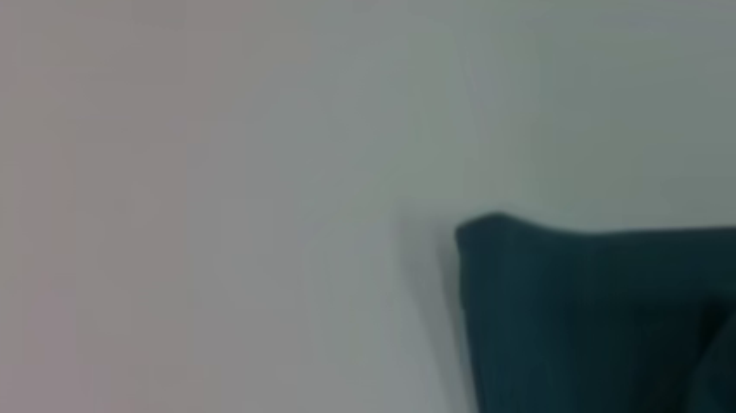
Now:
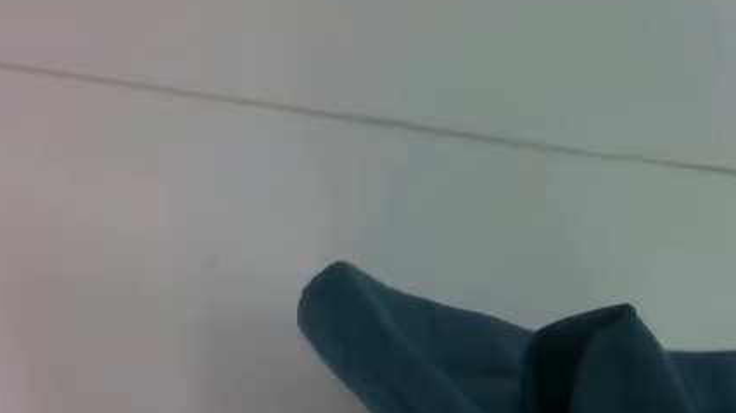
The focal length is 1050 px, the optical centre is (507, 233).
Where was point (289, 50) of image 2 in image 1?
out of view
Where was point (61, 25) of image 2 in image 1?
out of view
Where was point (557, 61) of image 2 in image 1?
out of view
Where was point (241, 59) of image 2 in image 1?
out of view
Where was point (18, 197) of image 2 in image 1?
[278, 68]
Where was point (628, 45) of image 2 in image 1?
out of view
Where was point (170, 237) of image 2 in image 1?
[430, 105]
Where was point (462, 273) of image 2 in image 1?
out of view
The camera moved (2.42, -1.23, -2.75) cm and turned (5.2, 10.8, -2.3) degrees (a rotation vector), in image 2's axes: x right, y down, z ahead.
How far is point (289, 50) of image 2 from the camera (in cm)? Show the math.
In image 1: out of view, so can't triangulate
Depth ~ 37.3 cm
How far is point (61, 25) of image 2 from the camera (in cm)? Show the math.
In image 1: out of view, so can't triangulate
Depth ~ 33.3 cm
